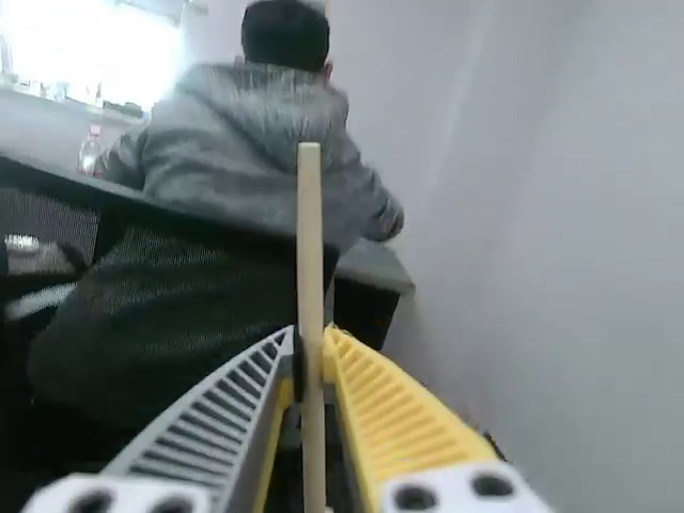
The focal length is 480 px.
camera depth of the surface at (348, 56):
1.47 metres
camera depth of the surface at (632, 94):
0.95 metres
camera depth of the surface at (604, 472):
0.84 metres
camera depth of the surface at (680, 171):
0.82 metres
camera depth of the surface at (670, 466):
0.72 metres
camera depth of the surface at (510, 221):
1.29 metres
